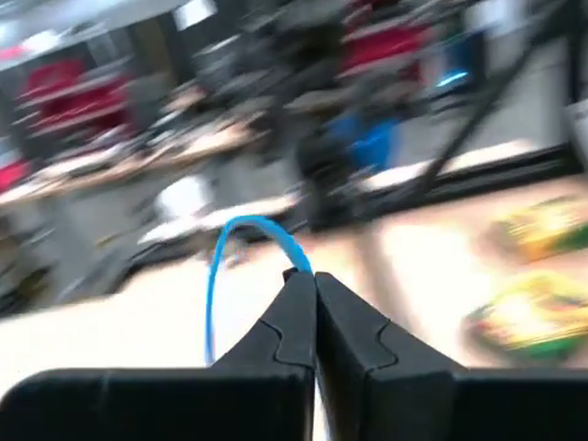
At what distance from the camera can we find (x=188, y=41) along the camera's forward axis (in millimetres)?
3674

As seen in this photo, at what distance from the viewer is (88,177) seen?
191.6 cm

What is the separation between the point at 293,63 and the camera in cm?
38.6

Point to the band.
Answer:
[295, 266]

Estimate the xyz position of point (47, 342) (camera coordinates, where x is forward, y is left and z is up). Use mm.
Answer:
(308, 199, -98)

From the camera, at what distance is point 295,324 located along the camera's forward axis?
7.4cm

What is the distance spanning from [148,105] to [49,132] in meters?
1.06

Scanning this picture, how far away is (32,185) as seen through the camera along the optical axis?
2090 mm

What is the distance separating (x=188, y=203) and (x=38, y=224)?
2.73 meters

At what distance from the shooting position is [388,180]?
2.348ft

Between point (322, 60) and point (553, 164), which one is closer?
point (322, 60)

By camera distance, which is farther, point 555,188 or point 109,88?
point 109,88

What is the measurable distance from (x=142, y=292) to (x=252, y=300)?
0.663 feet

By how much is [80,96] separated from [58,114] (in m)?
0.27

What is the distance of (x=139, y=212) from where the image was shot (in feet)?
10.07

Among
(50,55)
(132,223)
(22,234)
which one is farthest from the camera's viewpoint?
(50,55)

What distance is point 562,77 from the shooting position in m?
0.54

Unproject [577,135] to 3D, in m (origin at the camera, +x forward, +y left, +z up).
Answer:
(0.552, -0.386, 0.116)
